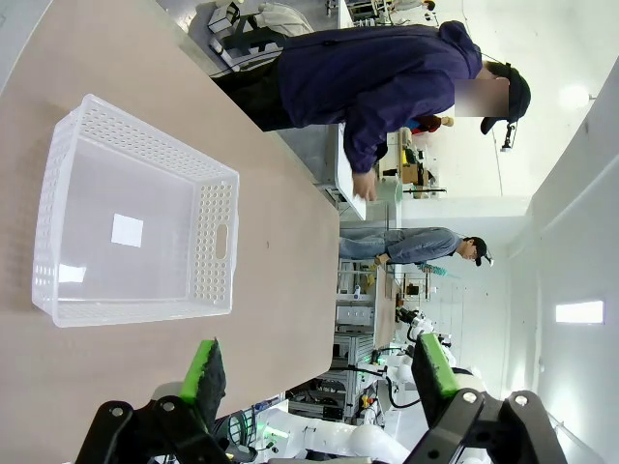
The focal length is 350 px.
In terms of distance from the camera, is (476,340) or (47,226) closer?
(47,226)

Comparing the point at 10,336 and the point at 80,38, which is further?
the point at 80,38

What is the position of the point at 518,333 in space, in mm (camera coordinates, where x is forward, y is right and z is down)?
(4122, 3018, 1300)

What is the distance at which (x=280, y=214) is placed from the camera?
1082 millimetres

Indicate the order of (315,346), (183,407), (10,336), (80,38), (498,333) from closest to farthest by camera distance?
1. (183,407)
2. (10,336)
3. (80,38)
4. (315,346)
5. (498,333)

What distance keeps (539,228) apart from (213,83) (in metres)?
4.525

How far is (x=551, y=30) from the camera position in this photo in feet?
10.032

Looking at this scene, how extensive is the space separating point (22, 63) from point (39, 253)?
0.709 feet

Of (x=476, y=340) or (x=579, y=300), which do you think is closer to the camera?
(x=579, y=300)

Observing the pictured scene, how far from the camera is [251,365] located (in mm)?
838

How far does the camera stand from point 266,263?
3.179 feet

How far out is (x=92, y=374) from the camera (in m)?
0.367

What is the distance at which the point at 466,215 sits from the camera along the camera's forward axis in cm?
407.2

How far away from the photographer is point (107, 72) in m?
0.402

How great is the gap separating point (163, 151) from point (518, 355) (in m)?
5.103

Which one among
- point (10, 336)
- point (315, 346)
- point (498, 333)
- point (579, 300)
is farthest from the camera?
point (498, 333)

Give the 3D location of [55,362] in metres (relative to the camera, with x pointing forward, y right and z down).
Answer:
(0.315, -0.282, 0.140)

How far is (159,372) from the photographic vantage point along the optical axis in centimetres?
50.0

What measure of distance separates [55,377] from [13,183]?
0.726ft

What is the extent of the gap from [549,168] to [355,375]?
334.2 cm

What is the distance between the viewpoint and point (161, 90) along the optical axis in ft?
1.726

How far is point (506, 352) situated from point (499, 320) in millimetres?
514

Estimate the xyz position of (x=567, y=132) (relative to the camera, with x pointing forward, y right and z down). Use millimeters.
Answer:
(3211, 3176, -1278)
